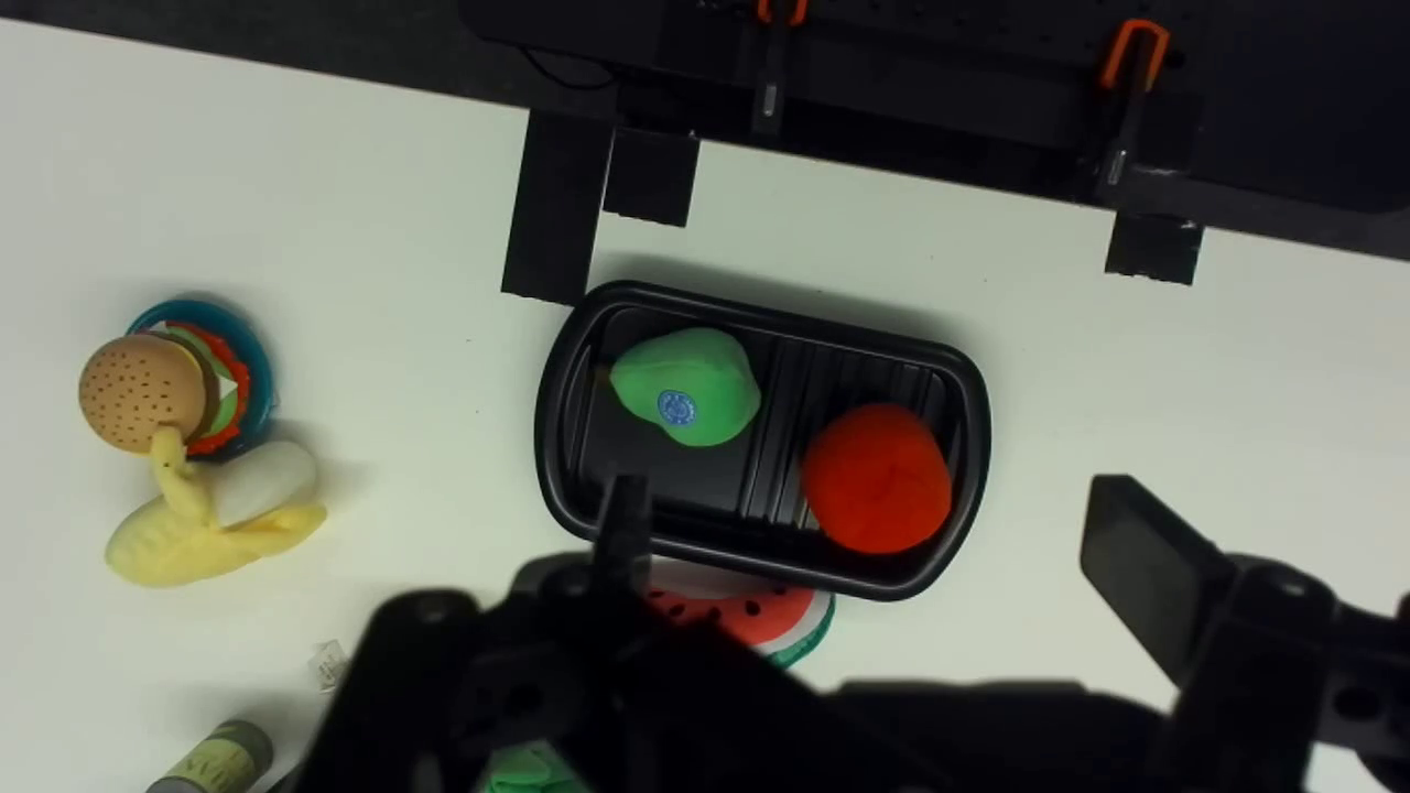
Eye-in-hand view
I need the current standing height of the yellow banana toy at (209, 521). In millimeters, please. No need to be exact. roughly 75 millimeters
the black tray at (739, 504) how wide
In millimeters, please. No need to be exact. roughly 151 millimeters
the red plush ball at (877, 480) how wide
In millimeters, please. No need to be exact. roughly 76 millimeters
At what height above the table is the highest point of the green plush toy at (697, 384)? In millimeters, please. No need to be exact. roughly 65 millimeters
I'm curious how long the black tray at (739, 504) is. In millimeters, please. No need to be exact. roughly 258 millimeters
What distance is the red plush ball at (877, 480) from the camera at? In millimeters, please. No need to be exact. roughly 417 millimeters
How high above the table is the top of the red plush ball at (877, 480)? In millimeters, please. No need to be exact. roughly 73 millimeters
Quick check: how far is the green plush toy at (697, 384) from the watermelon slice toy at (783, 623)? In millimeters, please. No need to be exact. roughly 150 millimeters
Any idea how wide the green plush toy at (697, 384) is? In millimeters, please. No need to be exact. roughly 70 millimeters
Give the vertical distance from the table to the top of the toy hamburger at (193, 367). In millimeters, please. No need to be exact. roughly 69 millimeters
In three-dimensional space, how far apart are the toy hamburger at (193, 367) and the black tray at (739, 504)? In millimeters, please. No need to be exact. roughly 317 millimeters
